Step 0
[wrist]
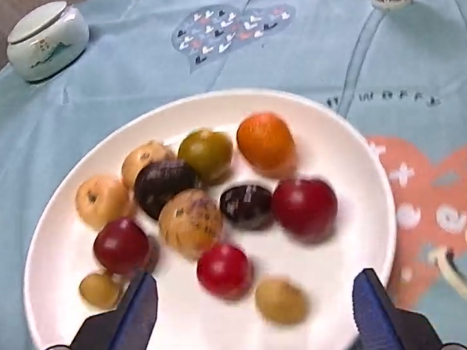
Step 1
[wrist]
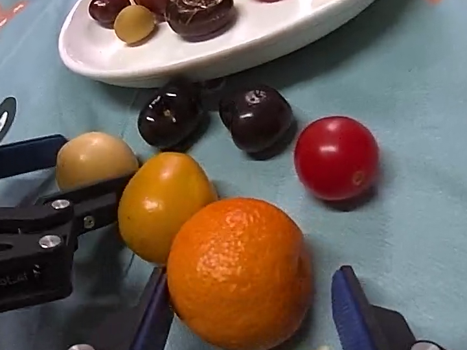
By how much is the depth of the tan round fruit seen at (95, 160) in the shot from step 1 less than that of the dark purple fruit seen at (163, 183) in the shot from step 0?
3.9 inches.
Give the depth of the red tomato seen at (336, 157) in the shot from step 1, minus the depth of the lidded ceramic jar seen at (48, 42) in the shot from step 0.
-14.3 inches.
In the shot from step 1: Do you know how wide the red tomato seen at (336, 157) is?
1.2 inches.
